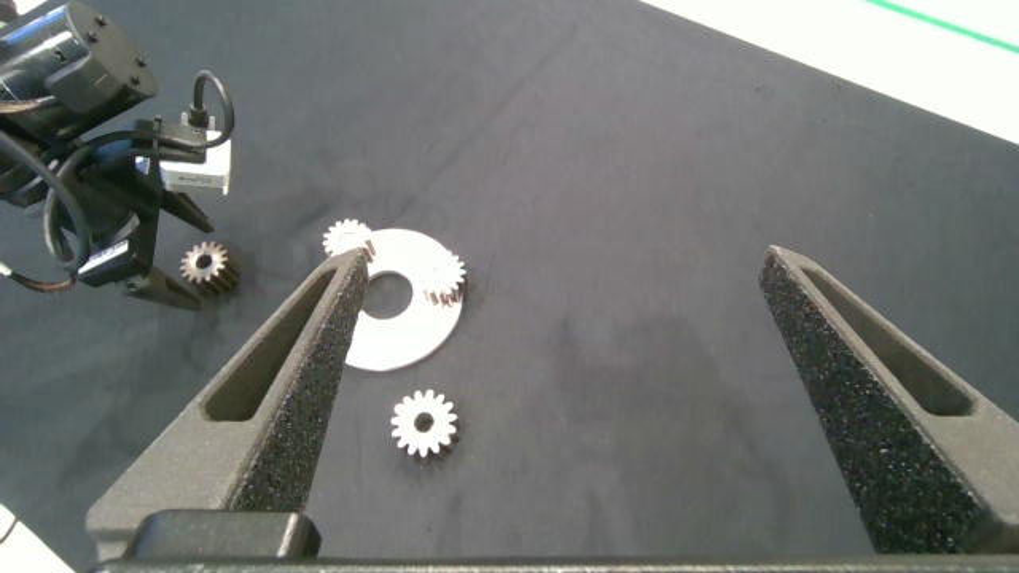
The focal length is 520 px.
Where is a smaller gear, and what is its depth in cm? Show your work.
Position in the image: (425, 419)
Opposite edges: (424, 393), (424, 457)
Size in the image = 457 − 393 = 64 px
Real size ≈ 5.0 cm
Distance = focal length × real size / size in the image = 520 × 5.0 / 64 = 40.6 cm
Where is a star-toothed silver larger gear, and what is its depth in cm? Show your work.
Position in the image: (443, 279)
Opposite edges: (444, 257), (444, 304)
Size in the image = 304 − 257 = 47 px
Real size ≈ 4.3 cm
Distance = focal length × real size / size in the image = 520 × 4.3 / 47 = 47.6 cm
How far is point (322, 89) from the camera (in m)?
0.598
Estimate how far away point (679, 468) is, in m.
0.409
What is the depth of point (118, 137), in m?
0.333
